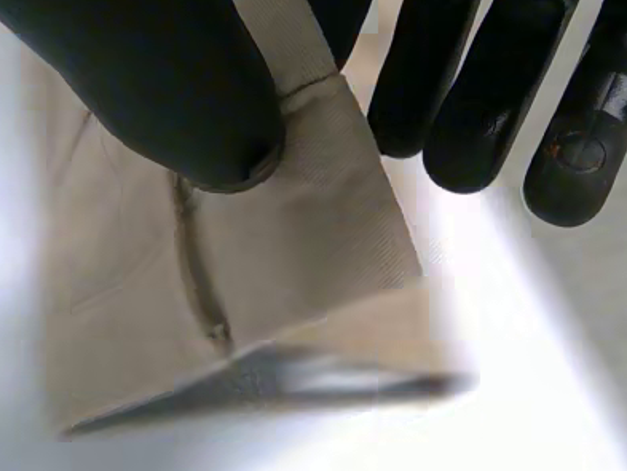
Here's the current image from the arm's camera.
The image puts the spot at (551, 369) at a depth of 53 centimetres.
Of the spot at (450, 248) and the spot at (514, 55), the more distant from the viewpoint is the spot at (450, 248).
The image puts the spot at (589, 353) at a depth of 59 centimetres.
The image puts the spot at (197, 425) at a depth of 26 centimetres.
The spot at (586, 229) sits 60 centimetres from the camera.
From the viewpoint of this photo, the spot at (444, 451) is 36 centimetres away.
